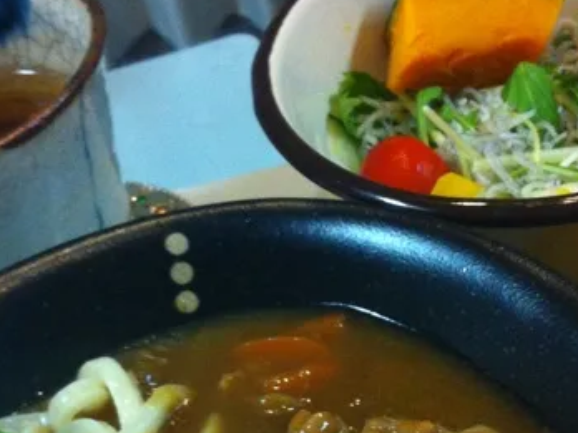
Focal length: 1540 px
(1) Based on this photo, what's the distance between the kabocha pumpkin slice at column 469, row 24 and the cherry tomato at column 404, row 165?
Solution: 5 centimeters
(2) Say the depth of the kabocha pumpkin slice at column 469, row 24.
Solution: 40 centimeters
